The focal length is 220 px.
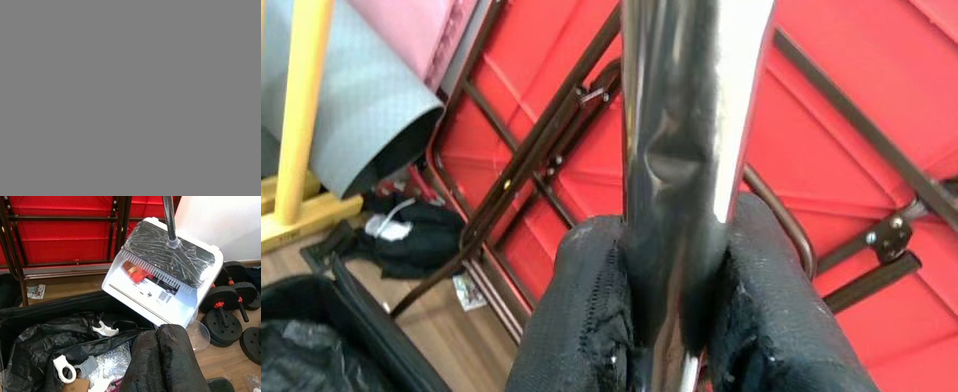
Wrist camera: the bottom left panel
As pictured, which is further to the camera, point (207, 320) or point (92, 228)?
point (207, 320)

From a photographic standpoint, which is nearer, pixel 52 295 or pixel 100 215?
pixel 100 215

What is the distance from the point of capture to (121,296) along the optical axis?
0.640 m

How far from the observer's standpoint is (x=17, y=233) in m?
0.759

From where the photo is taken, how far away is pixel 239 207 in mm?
1027

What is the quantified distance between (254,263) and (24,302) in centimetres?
140.8

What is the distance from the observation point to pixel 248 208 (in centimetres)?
105.4

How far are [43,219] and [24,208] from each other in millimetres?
61

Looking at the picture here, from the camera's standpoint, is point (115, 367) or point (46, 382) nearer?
point (46, 382)

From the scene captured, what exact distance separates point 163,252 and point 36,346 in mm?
481

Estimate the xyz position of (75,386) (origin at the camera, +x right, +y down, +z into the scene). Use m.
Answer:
(-0.173, 0.292, 0.685)

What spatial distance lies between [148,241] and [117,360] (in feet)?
1.397

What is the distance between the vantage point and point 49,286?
1.039 meters

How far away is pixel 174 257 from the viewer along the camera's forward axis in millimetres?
538

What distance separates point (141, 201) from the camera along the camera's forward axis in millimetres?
798

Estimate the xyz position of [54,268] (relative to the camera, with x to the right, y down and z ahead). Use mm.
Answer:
(-316, -106, 931)

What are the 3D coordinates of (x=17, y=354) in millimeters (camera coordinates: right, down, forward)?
(-312, 169, 615)

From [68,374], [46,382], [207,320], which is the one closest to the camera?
[46,382]

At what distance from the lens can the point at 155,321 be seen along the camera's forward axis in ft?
1.996

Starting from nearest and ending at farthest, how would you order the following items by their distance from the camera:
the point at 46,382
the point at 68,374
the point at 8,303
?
the point at 46,382, the point at 68,374, the point at 8,303

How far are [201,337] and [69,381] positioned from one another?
631 mm

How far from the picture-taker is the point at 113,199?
29.66 inches

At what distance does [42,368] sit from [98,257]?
492 mm
